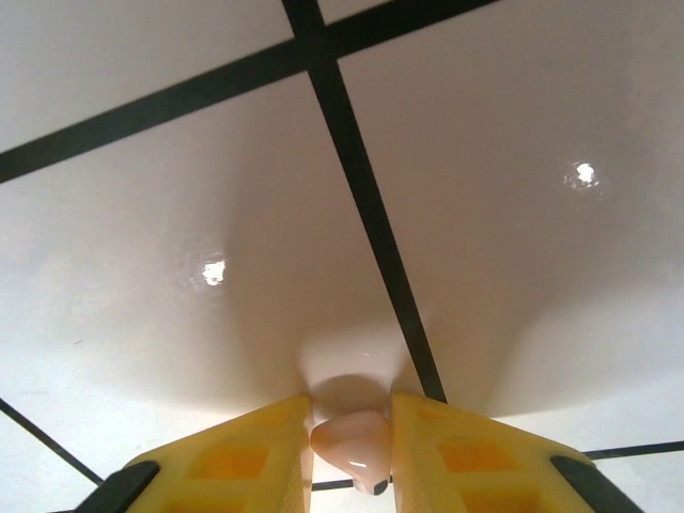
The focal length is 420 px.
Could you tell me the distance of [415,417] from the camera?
7.6 cm

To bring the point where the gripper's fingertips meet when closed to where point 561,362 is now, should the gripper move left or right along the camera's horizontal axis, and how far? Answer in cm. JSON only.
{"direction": "right", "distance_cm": 4.0}

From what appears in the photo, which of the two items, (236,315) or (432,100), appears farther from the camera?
(236,315)

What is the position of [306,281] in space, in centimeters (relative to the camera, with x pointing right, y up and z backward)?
(-0.6, -0.4, -7.2)

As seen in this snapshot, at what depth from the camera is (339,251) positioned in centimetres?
6.8

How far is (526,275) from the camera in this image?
0.225 feet

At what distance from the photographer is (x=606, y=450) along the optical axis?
9.7 centimetres

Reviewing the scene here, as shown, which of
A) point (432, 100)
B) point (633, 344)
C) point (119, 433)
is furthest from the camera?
point (119, 433)

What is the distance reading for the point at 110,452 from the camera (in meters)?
0.110

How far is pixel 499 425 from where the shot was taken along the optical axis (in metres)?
0.072

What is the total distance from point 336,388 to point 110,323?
0.047m

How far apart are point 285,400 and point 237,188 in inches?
1.78

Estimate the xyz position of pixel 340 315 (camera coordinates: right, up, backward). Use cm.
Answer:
(0.0, -1.0, -7.6)

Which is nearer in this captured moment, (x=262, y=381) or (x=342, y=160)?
(x=342, y=160)

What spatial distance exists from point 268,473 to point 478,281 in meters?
0.044

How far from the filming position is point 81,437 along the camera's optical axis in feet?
0.349

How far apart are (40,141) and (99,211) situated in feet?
0.040

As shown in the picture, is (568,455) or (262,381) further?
(262,381)

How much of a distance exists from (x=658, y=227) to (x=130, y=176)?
0.079 meters

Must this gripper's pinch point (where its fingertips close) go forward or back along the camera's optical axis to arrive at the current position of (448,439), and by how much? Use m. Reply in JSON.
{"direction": "back", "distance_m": 0.024}

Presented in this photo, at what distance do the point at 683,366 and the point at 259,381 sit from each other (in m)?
0.082

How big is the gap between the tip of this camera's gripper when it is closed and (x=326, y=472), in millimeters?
27

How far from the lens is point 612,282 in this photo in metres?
0.068

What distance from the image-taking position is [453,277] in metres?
0.070

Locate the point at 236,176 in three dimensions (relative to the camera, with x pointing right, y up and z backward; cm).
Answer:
(-1.5, 1.2, -6.1)

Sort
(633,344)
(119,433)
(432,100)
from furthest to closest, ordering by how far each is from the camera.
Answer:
(119,433)
(633,344)
(432,100)

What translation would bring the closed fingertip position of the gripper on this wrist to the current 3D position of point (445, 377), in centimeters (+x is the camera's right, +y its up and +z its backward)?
(1.9, 1.1, 0.8)
